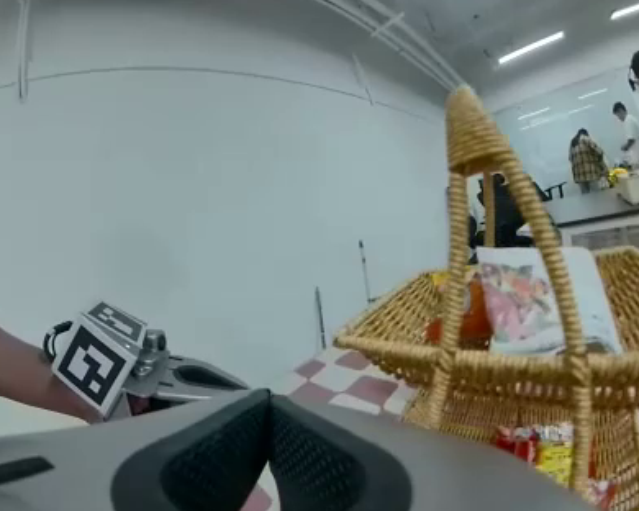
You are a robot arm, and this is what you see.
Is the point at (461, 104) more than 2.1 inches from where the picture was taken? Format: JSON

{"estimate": true}

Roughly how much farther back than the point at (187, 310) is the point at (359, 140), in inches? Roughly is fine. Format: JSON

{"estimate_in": 39}

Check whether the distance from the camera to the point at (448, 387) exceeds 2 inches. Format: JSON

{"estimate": true}

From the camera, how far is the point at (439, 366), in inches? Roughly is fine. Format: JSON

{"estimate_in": 4}

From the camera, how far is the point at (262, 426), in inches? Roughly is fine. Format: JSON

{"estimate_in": 4}

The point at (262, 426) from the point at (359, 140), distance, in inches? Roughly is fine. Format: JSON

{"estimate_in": 83}

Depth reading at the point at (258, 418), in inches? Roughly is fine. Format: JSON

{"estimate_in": 4}

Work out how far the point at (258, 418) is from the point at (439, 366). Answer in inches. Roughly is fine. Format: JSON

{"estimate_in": 3}

